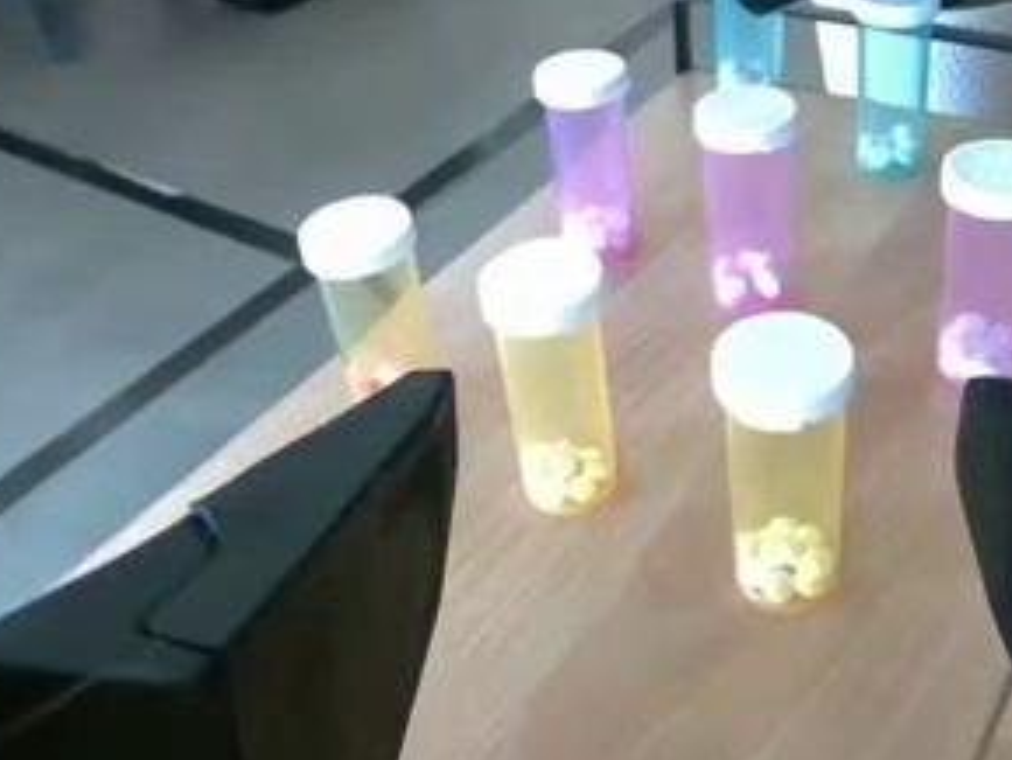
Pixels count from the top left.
measured depth of the translucent plastic medicine bottles - 8.6 inches
the translucent plastic medicine bottles aperture needed - 0.9 inches
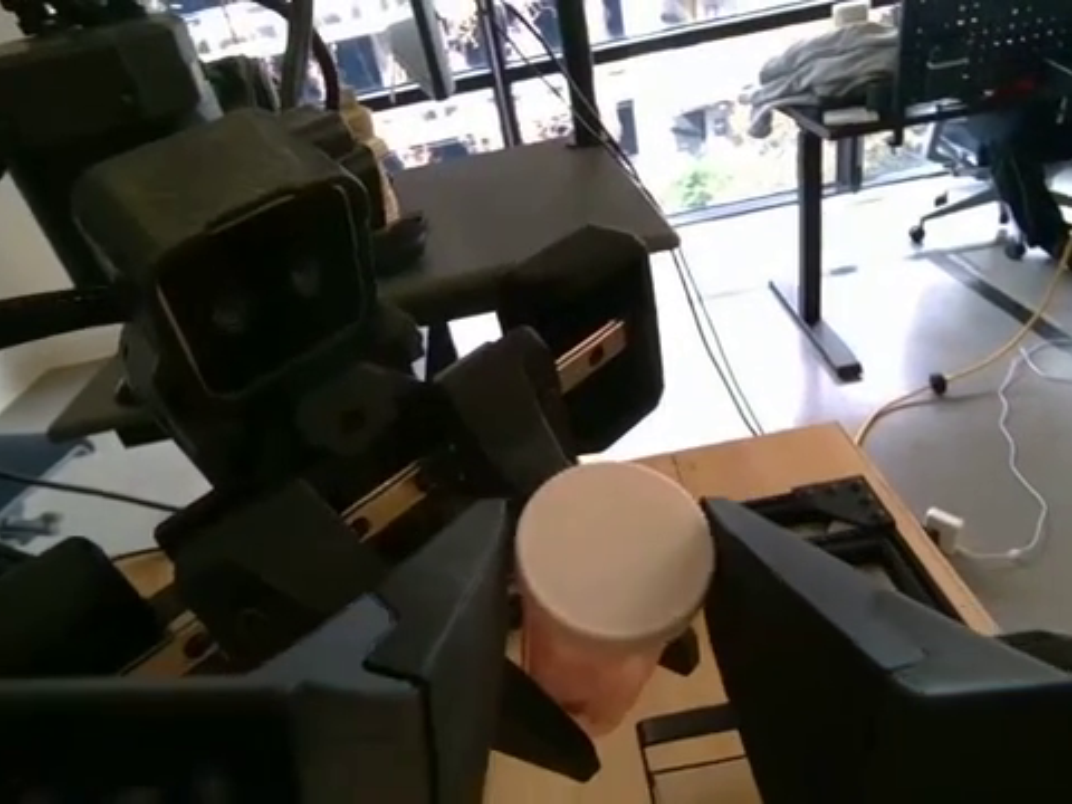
measured depth of the white cap - 3.6 inches
the white cap aperture needed - 1.0 inches
